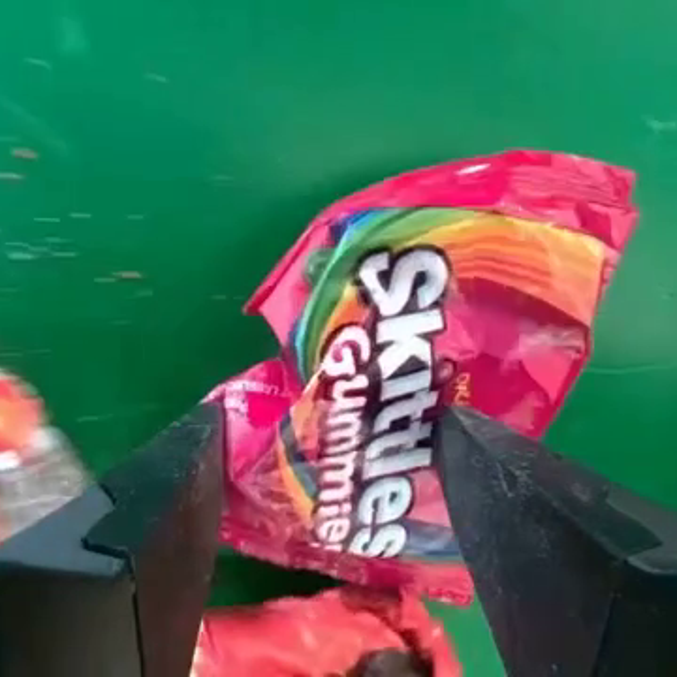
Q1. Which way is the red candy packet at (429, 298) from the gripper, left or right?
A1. right

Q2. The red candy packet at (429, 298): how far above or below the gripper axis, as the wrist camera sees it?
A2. up by 1.0 inches

